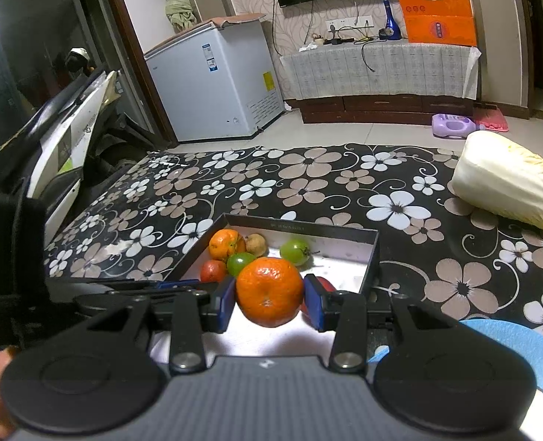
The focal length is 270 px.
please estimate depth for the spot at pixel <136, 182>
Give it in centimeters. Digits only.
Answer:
59.8
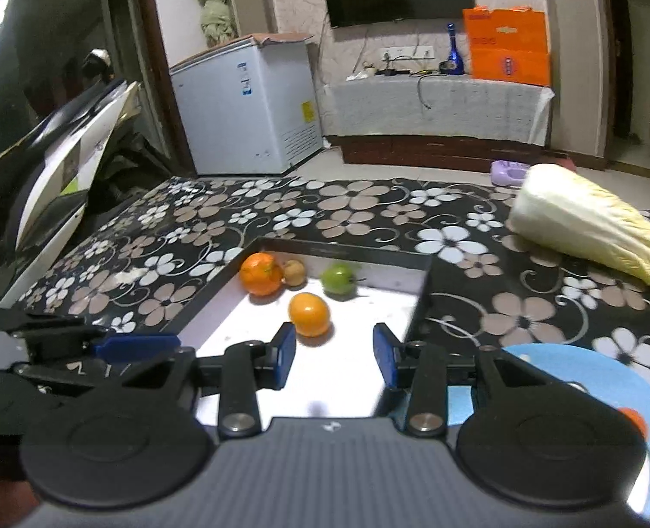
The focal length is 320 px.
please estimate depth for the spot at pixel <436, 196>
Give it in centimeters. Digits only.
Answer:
41.5
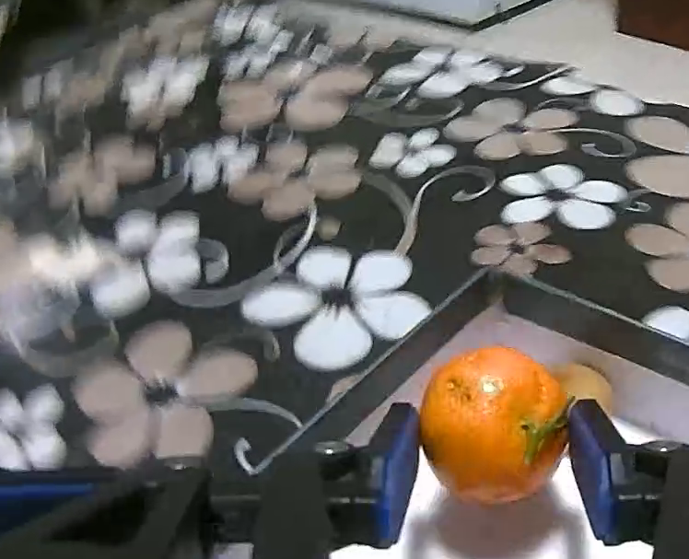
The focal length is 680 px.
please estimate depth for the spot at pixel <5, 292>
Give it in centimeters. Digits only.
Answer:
31.8
